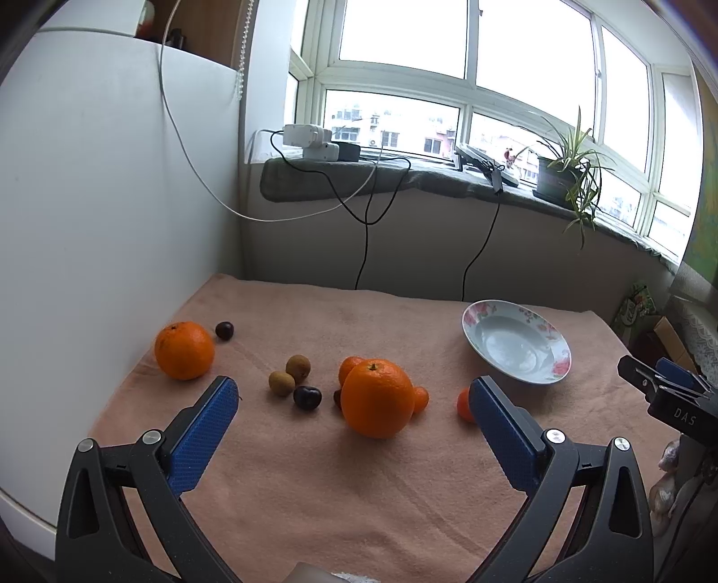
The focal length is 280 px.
> What's the depth to the surface at (535, 413) (centimetres)? Digits only.
25.5
> Please estimate how far the surface at (488, 416) lies from the surface at (535, 413). In centimetres, please. Digits only.
25.2
> For this image, determine the depth of the surface at (468, 411). In centimetres, please. Digits only.
24.7
> Need the farther of the surface at (495, 414) and the surface at (414, 334) from the camera.
surface at (414, 334)
> Range to the surface at (488, 416) (centimetres)? Digits only.
8.7
